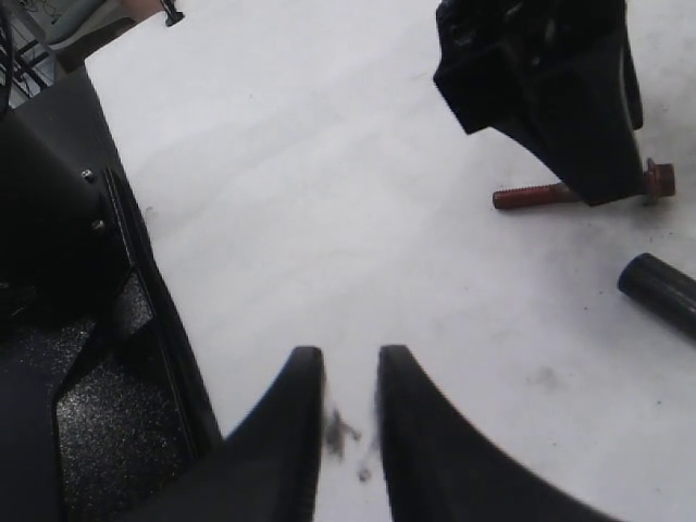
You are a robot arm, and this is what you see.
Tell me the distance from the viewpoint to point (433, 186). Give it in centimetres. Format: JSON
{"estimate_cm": 29.2}
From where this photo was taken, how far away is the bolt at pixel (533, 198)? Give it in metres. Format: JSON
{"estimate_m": 0.256}
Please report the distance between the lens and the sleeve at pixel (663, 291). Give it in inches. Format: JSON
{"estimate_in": 7.8}
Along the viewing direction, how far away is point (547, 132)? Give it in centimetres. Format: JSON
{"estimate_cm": 18.1}
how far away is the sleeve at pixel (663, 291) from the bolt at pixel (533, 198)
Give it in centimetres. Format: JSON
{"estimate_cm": 7.5}
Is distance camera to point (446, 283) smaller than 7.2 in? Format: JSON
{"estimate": false}
